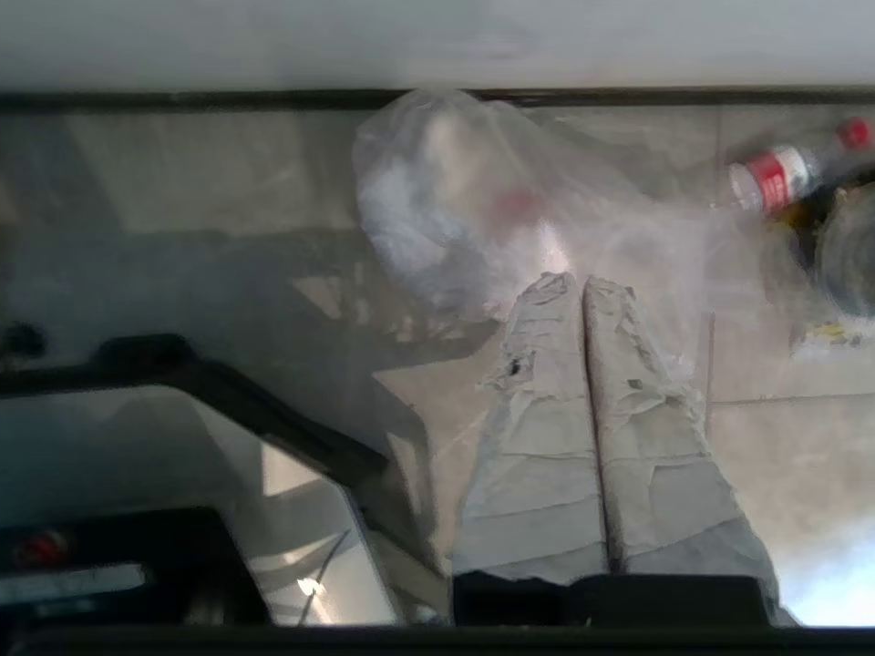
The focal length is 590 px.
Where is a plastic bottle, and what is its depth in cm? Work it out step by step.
Pixel: (775, 179)
Edge pixels: (735, 196), (870, 136)
Size in pixels = sqrt((870 - 735)**2 + (196 - 136)**2) = 148 px
True size ~ 17.0 cm
Depth = focal length * true size / size in pixels = 590 * 17.0 / 148 = 67.8 cm
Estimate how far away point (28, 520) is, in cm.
48.1
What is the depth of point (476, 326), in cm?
69.5
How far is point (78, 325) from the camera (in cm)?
65.4
